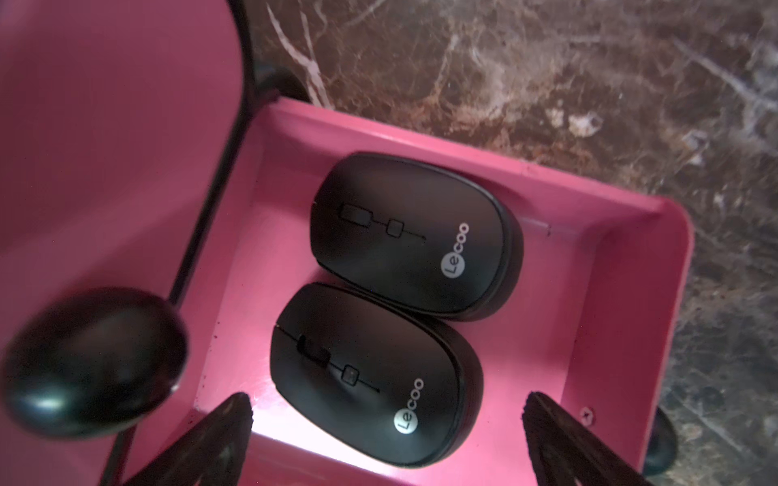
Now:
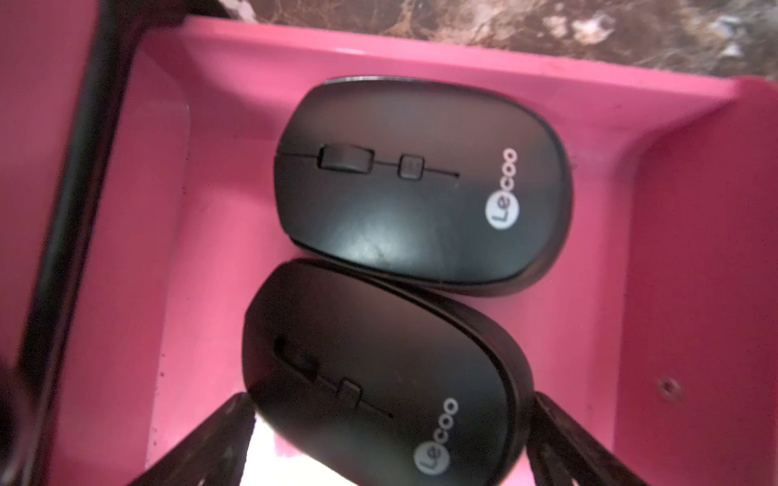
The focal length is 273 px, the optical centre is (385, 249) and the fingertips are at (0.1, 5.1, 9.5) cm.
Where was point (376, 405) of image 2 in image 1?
[368, 383]
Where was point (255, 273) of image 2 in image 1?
[292, 273]
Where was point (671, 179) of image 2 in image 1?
[617, 259]
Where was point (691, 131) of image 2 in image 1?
[633, 227]
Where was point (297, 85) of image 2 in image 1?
[344, 146]
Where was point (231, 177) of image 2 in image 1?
[284, 200]
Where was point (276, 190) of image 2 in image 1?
[311, 219]
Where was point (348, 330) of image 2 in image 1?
[356, 330]
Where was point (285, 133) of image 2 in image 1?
[327, 177]
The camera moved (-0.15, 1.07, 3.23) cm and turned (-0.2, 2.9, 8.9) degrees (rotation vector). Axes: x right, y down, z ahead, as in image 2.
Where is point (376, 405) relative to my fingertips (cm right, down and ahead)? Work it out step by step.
In image 1: (368, 383)
Lens distortion: small, but non-square pixels can throw off triangulation
Estimated depth: about 7.9 cm
Right of the camera: about -0.3 cm
Down from the camera: about 4.2 cm
From the fingertips = (right, down, depth) - fingertips = (-0.3, 4.2, 7.9) - (0.1, 5.1, 9.5) = (-0.4, -0.9, -1.6) cm
Between the fingers? maybe
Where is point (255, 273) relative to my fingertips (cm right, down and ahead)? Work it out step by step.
In image 1: (292, 273)
Lens distortion: small
Without the rotation = (292, 273) rotated by (0.2, -2.9, -8.9) degrees = (281, 288)
Shift in x = 281 - 255 = 26 px
Pixels from centre = 281 - 385 = -104 px
Depth = (focal length * move right - pixels from centre * move ahead) / shift = (273 * (-0.15) - (-104) * 3.23) / 26 = (-40.95 - (-335.92)) / 26 = 294.97 / 26 = 11.3 cm
Right of the camera = (x - centre x) * depth / focal length = (255 - 385) * 11.3 / 273 = -5.4 cm
Down from the camera = (y - centre y) * depth / focal length = (273 - 249) * 11.3 / 273 = 1.0 cm
From the fingertips = (right, down, depth) - fingertips = (-5.4, 1.0, 11.3) - (0.1, 5.1, 9.5) = (-5.5, -4.1, 1.8) cm
Between the fingers? no
